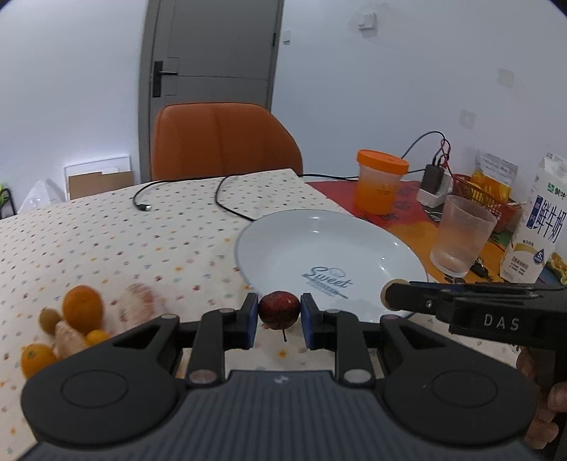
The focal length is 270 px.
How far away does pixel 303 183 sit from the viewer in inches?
22.15

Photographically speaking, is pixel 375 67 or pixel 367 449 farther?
pixel 375 67

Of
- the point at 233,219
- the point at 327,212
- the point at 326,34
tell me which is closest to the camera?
the point at 327,212

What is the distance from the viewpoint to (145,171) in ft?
4.883

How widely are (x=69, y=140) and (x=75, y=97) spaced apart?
26.9 centimetres

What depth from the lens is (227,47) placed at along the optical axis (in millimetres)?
1334

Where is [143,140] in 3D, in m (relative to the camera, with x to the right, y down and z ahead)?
(-0.849, -0.588, 1.390)

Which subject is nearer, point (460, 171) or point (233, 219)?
point (233, 219)

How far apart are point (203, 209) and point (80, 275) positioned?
22.0 centimetres

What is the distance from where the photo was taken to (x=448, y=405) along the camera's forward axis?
0.042 metres

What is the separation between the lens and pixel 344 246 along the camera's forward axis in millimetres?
337

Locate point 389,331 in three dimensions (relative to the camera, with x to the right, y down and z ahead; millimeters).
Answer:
(38, 33, 82)

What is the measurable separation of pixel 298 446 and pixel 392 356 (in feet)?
0.160

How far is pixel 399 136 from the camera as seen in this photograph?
2.885 ft

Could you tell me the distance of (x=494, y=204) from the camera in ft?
1.610

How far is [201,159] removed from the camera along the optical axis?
625mm

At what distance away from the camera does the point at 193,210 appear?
40.1 centimetres

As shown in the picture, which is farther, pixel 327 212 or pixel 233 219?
pixel 233 219

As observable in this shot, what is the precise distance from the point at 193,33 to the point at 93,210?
1.461 m

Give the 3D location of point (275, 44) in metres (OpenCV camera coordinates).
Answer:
(-0.036, -1.302, 1.449)

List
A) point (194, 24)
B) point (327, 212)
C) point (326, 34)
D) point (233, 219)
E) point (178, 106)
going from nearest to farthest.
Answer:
point (327, 212) → point (233, 219) → point (178, 106) → point (326, 34) → point (194, 24)

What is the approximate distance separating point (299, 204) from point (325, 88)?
1.011 metres

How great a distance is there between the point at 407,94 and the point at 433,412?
1.026m
